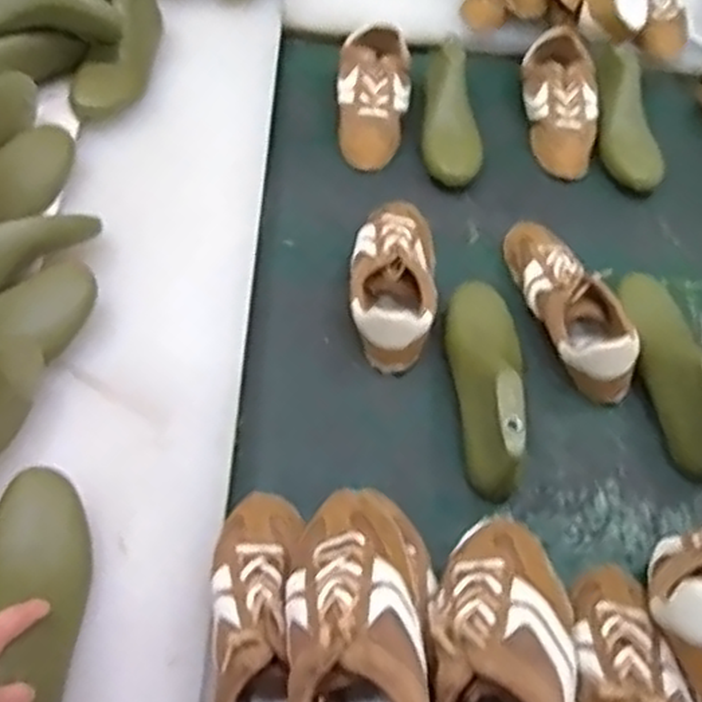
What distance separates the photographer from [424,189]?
40.88 inches

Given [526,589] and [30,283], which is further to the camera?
[30,283]

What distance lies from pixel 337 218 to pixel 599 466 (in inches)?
16.72

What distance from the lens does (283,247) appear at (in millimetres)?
937

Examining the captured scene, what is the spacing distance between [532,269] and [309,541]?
1.506 ft

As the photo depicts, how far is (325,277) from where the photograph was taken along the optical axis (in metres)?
0.929

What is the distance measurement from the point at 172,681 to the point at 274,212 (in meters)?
0.554

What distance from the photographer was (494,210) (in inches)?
40.95

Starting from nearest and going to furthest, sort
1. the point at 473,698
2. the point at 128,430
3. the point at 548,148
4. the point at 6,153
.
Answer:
the point at 473,698 < the point at 128,430 < the point at 6,153 < the point at 548,148

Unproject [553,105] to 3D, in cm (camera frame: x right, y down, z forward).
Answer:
(27.9, -34.0, 110.7)

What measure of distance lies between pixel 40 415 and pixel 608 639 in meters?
0.498

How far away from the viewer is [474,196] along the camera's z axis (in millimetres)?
1050

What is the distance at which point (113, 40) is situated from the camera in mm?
967

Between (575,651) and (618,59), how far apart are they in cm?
88.4

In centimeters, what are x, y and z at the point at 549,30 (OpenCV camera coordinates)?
(29.0, -47.1, 117.2)

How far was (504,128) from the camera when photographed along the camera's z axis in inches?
44.98

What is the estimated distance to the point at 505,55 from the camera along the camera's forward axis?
121.2 centimetres

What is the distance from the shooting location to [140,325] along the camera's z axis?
2.558 feet

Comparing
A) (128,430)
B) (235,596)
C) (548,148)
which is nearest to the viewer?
(235,596)

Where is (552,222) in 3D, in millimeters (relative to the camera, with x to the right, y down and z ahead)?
(262, -169, 1049)

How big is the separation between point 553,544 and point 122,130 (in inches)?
26.79

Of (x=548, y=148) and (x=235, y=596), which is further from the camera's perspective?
(x=548, y=148)
